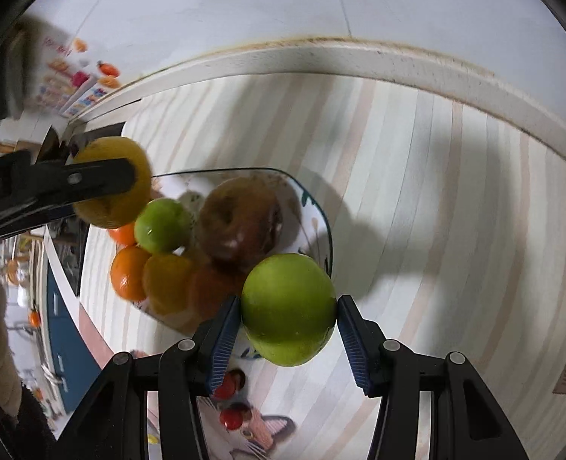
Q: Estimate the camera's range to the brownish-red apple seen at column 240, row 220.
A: Approx. 14.7 centimeters
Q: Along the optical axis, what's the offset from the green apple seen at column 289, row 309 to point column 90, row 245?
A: Approx. 25.2 centimeters
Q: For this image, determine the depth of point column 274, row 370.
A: Approx. 18.2 centimeters
